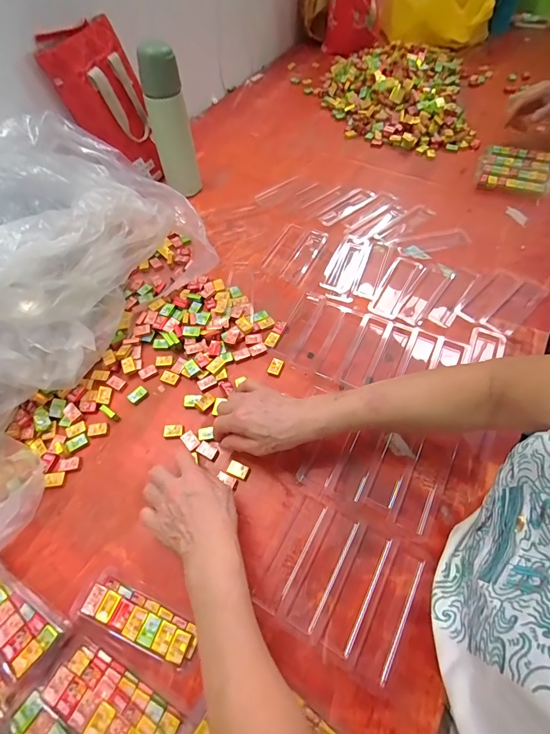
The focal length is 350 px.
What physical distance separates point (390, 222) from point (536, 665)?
0.649 meters

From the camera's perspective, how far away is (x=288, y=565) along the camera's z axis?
0.392 m

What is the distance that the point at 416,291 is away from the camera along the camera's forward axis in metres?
0.622

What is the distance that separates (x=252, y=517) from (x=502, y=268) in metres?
0.578

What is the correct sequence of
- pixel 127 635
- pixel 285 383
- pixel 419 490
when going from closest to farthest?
pixel 127 635
pixel 419 490
pixel 285 383

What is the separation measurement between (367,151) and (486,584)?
843 millimetres

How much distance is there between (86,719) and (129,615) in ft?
0.252

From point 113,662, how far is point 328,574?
23.1cm

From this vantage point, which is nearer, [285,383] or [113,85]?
[285,383]

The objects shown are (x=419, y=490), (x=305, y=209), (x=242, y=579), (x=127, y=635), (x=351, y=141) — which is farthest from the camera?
(x=351, y=141)

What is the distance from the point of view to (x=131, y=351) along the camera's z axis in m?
0.542

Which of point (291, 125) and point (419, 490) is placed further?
point (291, 125)

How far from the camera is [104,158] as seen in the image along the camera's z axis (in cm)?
64.0

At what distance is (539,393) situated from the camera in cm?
33.2

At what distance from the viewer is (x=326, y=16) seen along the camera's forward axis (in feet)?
3.293

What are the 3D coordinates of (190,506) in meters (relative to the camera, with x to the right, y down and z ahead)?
(-0.087, 0.143, 0.361)

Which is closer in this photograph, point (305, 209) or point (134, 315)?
point (134, 315)

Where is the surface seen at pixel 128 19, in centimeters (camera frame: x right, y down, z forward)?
(-35.3, -83.9, 84.7)

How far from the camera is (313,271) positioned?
0.614m

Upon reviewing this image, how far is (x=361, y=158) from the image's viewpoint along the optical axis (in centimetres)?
78.9

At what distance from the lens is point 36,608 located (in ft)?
1.194

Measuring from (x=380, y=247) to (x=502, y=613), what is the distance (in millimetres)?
552

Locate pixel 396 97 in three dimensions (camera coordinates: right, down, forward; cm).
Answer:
(27.7, -61.7, 80.3)
